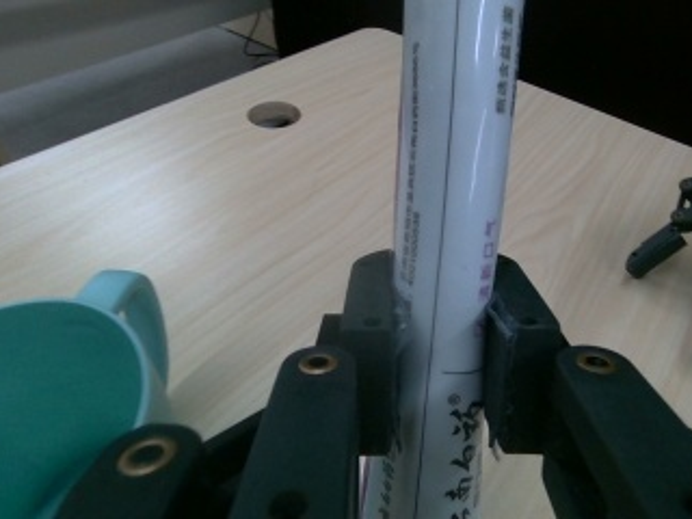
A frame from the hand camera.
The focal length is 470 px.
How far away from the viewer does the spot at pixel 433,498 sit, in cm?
8.7 cm
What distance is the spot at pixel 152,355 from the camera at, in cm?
21.2 cm
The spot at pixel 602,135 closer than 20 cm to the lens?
no
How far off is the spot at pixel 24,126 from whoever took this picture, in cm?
153.2 cm
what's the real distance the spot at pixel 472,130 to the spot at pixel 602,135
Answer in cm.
45.4 cm
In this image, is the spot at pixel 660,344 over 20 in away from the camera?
no
